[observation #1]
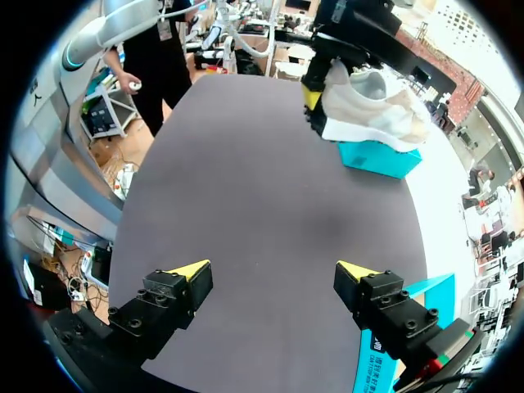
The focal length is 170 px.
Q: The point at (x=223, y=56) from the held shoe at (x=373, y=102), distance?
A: About 230.7 cm
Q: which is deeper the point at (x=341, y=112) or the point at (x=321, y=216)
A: The point at (x=321, y=216)
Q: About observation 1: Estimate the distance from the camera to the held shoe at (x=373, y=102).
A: About 17.5 cm
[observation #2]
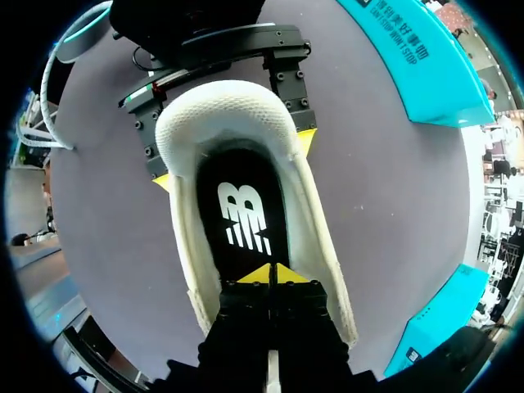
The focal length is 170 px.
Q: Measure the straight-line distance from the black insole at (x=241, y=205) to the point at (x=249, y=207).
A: About 0.6 cm
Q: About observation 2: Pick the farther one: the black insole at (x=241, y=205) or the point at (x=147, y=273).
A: The point at (x=147, y=273)
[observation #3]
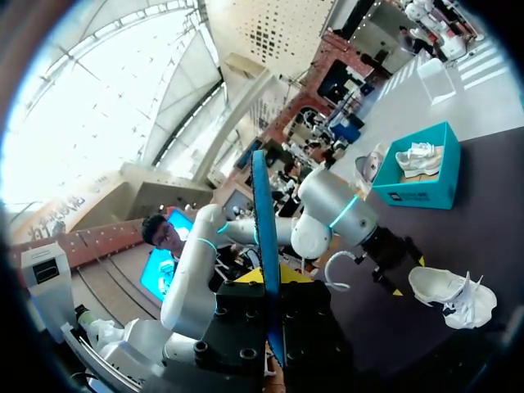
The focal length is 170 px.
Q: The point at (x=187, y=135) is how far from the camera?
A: About 635.3 cm
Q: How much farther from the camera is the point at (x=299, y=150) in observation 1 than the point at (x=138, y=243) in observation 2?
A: 37.8 cm
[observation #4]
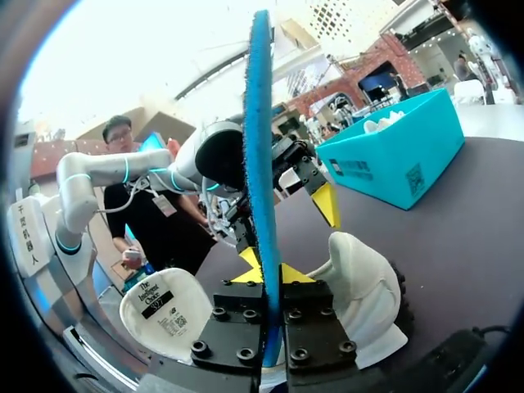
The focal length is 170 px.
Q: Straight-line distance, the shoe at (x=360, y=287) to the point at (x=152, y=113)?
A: About 652.2 cm
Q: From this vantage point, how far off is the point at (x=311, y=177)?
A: About 16.3 cm
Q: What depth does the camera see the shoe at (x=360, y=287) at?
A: About 8.7 cm
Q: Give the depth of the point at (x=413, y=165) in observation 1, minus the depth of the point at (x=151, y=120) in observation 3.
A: -402.6 cm
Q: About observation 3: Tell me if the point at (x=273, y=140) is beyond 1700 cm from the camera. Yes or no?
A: No
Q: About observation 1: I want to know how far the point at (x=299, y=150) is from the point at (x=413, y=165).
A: About 43.8 cm
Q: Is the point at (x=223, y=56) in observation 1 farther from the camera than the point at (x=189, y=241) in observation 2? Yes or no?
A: Yes
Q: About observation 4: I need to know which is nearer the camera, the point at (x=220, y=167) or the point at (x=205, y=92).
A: The point at (x=220, y=167)
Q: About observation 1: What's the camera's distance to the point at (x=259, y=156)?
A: About 48.3 cm
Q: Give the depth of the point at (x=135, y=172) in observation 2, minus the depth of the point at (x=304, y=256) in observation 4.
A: -18.5 cm
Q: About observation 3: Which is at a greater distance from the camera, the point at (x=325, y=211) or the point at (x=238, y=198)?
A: The point at (x=238, y=198)
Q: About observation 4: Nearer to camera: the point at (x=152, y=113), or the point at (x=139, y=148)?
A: The point at (x=139, y=148)
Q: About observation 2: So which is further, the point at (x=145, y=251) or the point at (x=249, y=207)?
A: The point at (x=145, y=251)
